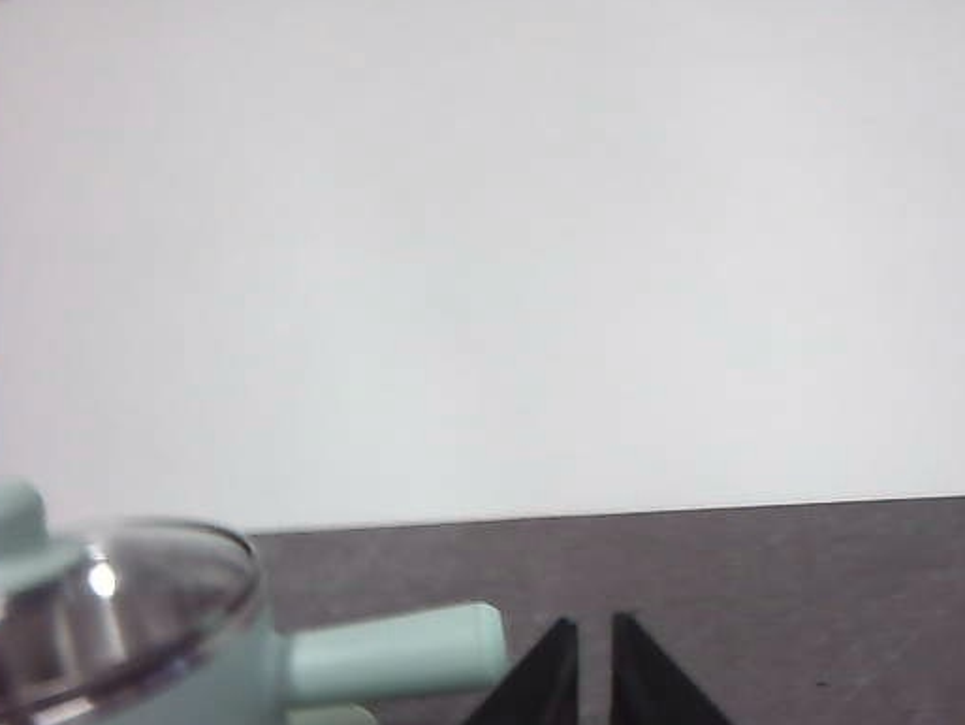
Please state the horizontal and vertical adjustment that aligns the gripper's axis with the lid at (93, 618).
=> 7.1 in left, then 3.9 in down
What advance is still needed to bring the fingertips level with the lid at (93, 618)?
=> 6.3 in
